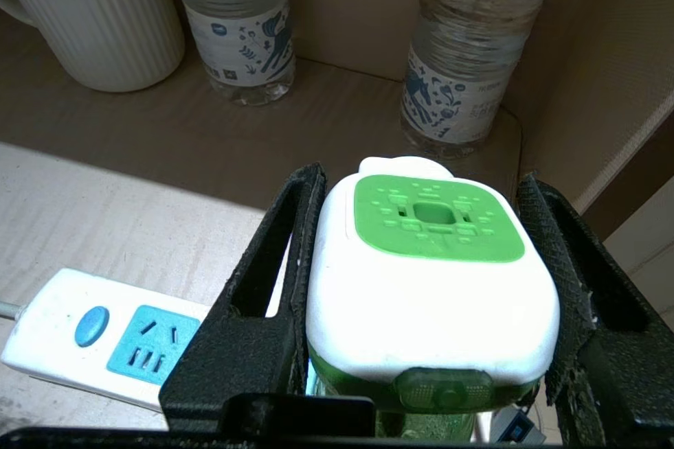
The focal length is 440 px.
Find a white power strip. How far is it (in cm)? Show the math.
Pixel: (104, 331)
Edges: (89, 390), (118, 282)
Size in the image = sqrt((118 - 89)**2 + (390 - 282)**2) = 112 px
Physical size ~ 5.3 cm
Depth = focal length * physical size / size in the image = 440 * 5.3 / 112 = 20.8 cm
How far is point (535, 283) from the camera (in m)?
0.078
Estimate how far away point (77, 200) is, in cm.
29.2
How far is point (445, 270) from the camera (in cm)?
7.6
